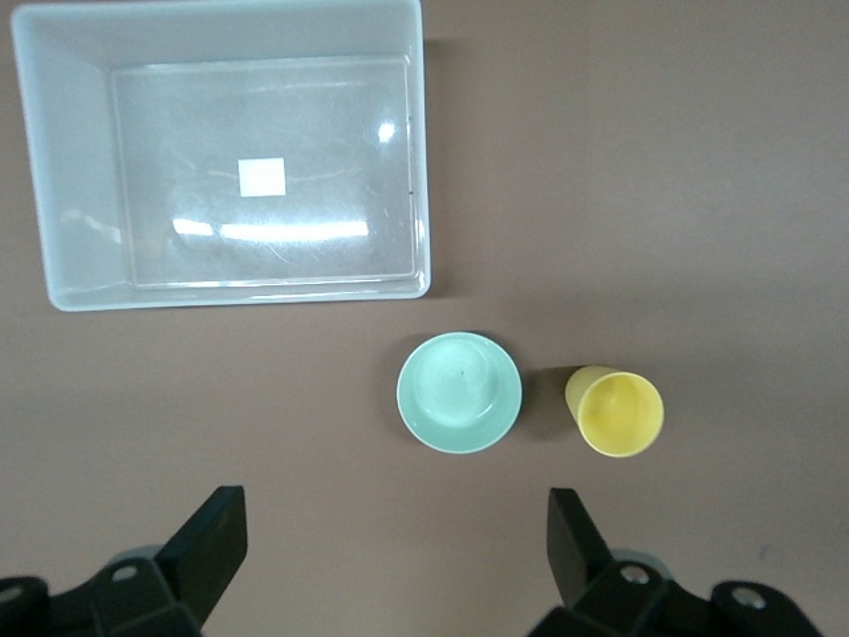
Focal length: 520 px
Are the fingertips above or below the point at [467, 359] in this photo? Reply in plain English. The fingertips appear below the point at [467, 359] in the photo.
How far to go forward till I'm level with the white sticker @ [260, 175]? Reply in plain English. Measured along the approach axis, the fingertips are short of the white sticker @ [260, 175] by 36 cm.
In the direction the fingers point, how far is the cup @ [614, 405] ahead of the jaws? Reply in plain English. In the pointing direction, the distance still to close between the jaws and the cup @ [614, 405] is 35 cm.
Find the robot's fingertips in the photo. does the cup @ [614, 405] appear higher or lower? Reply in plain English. The cup @ [614, 405] is higher in the photo.
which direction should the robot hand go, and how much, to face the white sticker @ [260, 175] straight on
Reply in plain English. In its own frame, the gripper should go toward the white sticker @ [260, 175] by 16 cm left and 18 cm up.
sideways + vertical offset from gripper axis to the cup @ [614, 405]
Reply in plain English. The sideways and vertical offset from the gripper's axis to the cup @ [614, 405] is 20 cm right and 5 cm down.
